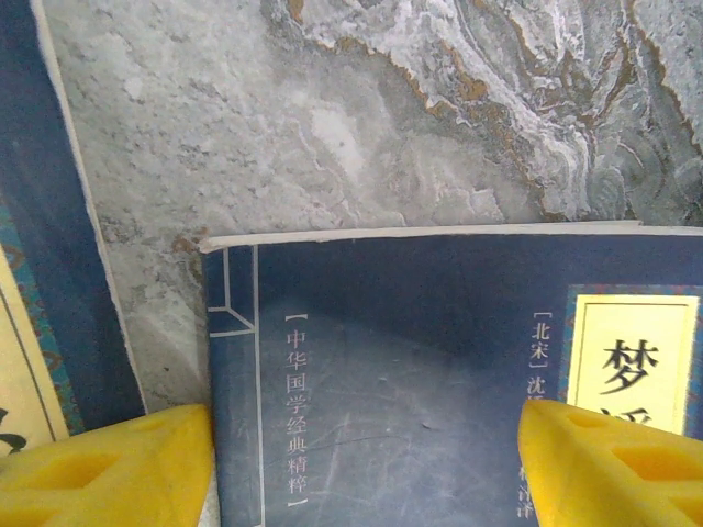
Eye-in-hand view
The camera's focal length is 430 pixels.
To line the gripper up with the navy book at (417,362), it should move 1.3 centimeters to the right and 1.1 centimeters up.
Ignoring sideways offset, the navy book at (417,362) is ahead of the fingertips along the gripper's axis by 0.7 centimeters.
